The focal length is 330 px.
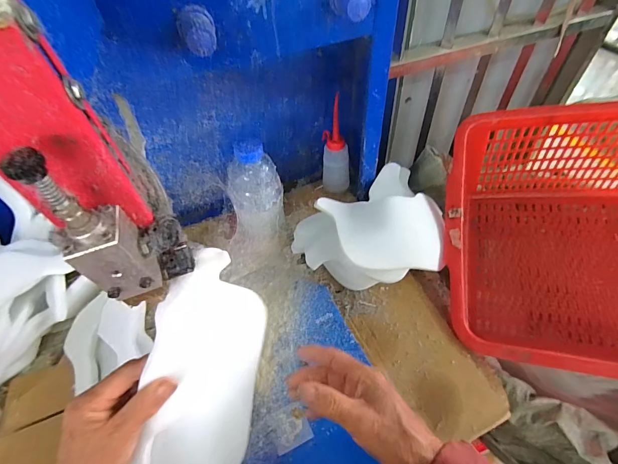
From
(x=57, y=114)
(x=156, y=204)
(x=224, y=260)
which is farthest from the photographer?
(x=224, y=260)

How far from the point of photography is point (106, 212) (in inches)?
8.69

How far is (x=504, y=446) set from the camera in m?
0.512

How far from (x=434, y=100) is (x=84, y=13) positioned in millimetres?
599

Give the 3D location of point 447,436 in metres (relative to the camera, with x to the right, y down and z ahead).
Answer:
(0.168, 0.248, 0.401)

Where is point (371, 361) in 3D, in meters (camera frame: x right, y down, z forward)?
(0.085, 0.176, 0.451)

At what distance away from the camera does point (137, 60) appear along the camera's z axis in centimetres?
34.1

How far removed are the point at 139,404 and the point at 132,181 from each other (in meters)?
0.195

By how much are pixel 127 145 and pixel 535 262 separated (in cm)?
74.1

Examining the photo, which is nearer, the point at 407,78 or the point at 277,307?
the point at 277,307

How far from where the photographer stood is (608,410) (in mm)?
583

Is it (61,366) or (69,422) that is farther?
(61,366)

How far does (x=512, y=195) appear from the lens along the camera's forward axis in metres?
0.736

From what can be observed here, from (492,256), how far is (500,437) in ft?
1.096

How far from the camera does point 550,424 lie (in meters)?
0.470

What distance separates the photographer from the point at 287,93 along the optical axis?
541 mm

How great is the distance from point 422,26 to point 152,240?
1.967 ft

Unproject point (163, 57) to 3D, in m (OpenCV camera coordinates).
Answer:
(-0.153, -0.184, 0.348)

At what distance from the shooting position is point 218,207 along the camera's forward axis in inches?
25.40

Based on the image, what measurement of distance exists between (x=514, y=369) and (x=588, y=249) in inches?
10.88

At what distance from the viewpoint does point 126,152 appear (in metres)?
0.242

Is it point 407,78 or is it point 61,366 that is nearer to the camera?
point 61,366

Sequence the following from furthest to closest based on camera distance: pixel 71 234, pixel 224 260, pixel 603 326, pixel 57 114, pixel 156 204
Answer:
pixel 603 326 > pixel 224 260 > pixel 156 204 > pixel 71 234 > pixel 57 114
